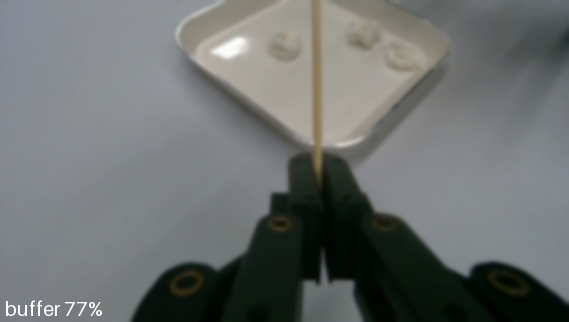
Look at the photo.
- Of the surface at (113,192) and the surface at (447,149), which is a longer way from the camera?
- The surface at (447,149), I'd say.
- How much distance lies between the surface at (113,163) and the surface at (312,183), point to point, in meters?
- It comes to 0.124 metres.
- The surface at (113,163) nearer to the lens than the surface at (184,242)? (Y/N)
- N
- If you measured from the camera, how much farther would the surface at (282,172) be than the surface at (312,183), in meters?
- The surface at (282,172) sits 0.074 metres further back.
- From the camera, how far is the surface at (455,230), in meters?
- It's about 0.144 metres away.
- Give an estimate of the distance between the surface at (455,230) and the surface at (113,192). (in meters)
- I get 0.174 metres.
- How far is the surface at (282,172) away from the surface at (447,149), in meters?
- My estimate is 0.100 metres.
